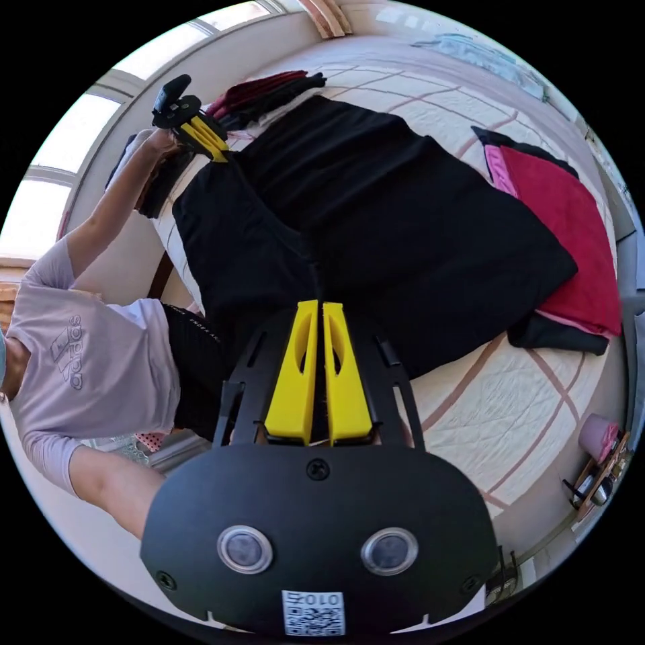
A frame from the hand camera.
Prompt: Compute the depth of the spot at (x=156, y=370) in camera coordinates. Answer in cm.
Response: Approximately 33.0 centimetres.

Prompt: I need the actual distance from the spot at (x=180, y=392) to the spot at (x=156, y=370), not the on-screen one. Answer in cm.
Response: Approximately 8.7 centimetres.

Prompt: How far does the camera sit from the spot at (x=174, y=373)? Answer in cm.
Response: Approximately 37.1 centimetres.

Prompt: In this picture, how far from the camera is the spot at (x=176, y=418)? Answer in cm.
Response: Approximately 37.3 centimetres.

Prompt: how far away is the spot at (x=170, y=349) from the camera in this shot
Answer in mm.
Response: Approximately 379 millimetres.

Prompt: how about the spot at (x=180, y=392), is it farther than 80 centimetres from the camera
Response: No.

